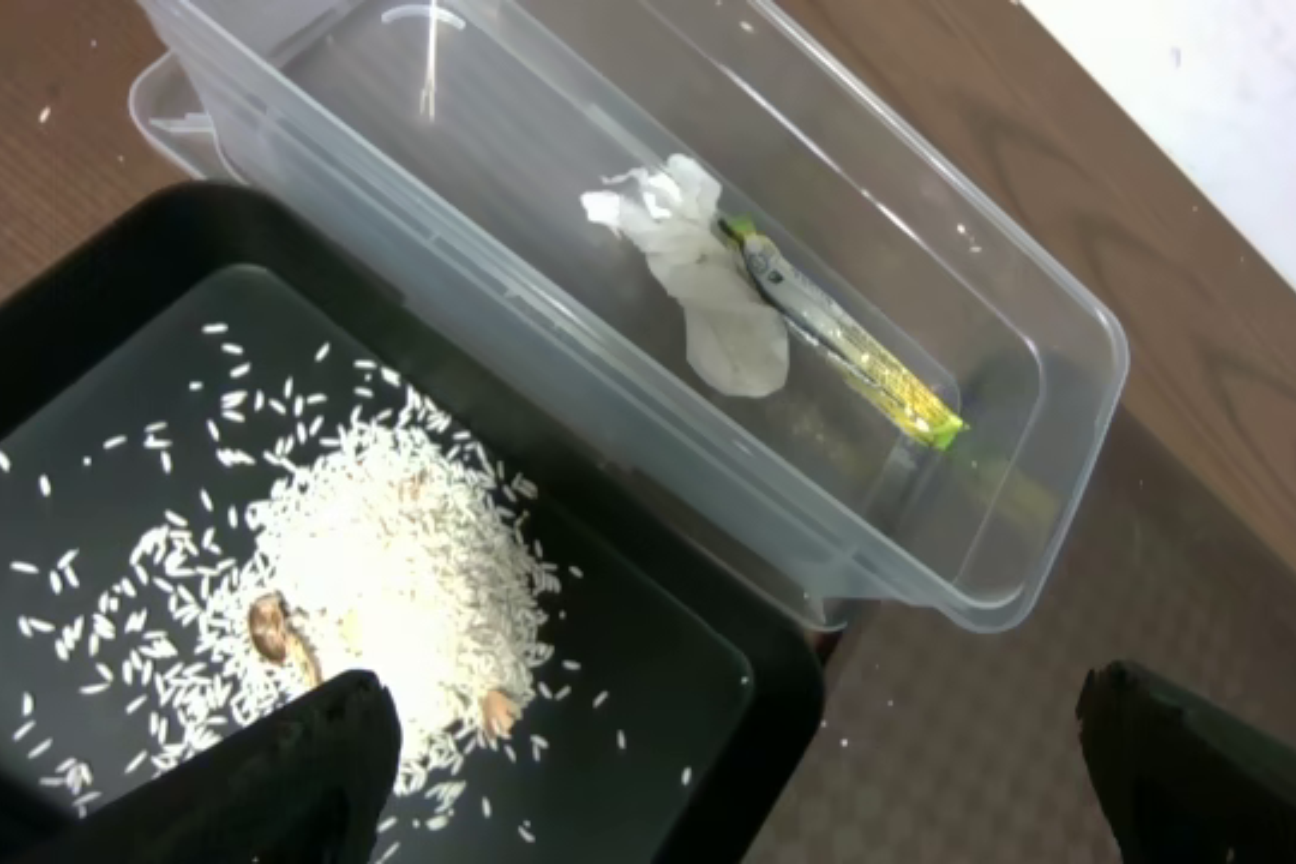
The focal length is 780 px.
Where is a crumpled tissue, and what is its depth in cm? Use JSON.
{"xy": [690, 265], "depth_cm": 29.8}
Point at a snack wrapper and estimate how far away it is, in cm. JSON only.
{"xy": [848, 361], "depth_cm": 31.3}
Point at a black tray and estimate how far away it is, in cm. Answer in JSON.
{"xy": [104, 313], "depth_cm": 24.2}
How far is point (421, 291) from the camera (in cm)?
25.0
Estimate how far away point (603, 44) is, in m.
0.346
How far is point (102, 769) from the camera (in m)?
0.227
